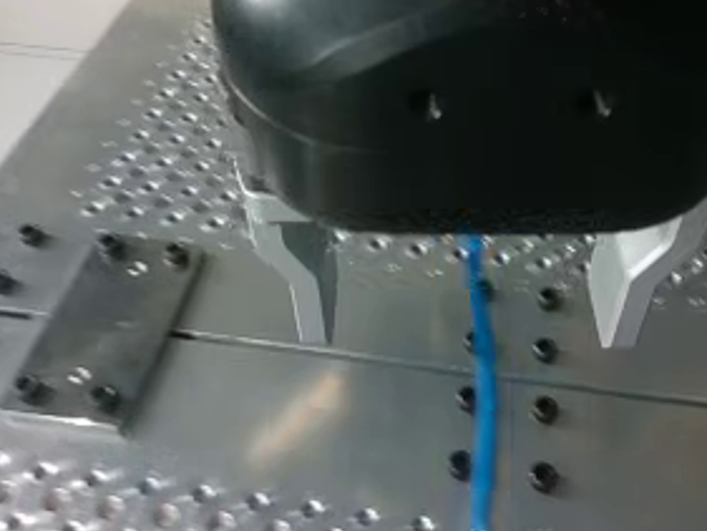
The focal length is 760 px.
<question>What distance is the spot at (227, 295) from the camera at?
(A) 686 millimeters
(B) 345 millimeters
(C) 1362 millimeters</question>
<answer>(B) 345 millimeters</answer>
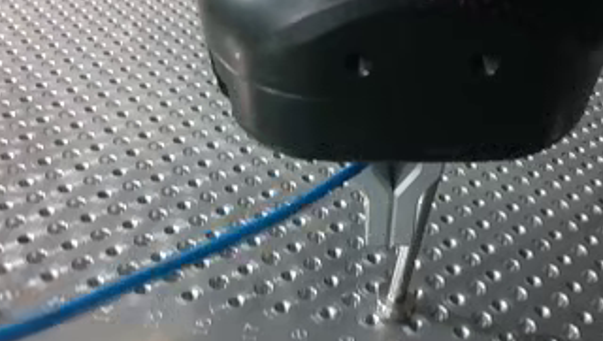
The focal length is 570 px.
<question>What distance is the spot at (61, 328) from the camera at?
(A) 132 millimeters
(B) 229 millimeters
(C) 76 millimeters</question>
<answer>(B) 229 millimeters</answer>
